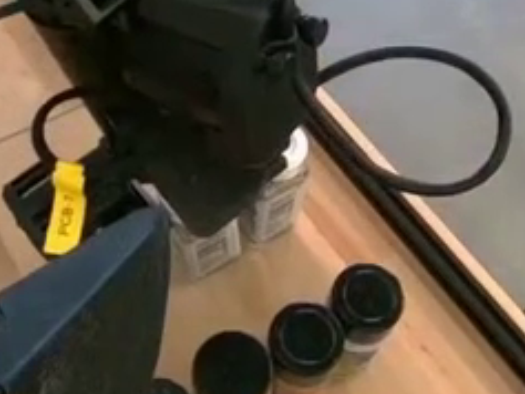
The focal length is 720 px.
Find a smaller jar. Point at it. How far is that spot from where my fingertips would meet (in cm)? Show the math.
Where the fingertips would meet: pixel (360, 238), depth ~ 10.9 cm
Smaller jar: pixel (304, 335), depth ~ 41.3 cm
Forward = object depth - fingertip depth = 41.3 - 10.9 = 30.4 cm
Right of the fingertips ~ -0.3 cm
Down from the fingertips ~ 10.8 cm
Straight-line distance = sqrt(forward**2 + right**2 + down**2) = sqrt(30.4**2 + (-0.3)**2 + 10.8**2) = 32.3 cm
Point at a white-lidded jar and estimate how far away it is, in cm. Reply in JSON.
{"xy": [273, 211], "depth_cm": 51.9}
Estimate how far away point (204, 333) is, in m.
0.513
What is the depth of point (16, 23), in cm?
72.2
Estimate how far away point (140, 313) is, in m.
0.091
